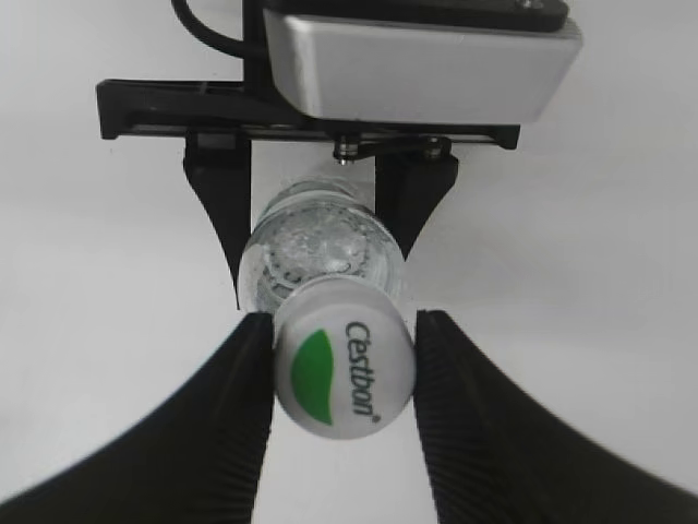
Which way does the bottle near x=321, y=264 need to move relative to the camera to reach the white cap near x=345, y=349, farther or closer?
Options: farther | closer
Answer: closer
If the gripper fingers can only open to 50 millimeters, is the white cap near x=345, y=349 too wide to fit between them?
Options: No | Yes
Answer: No
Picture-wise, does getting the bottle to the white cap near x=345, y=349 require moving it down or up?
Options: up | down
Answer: down
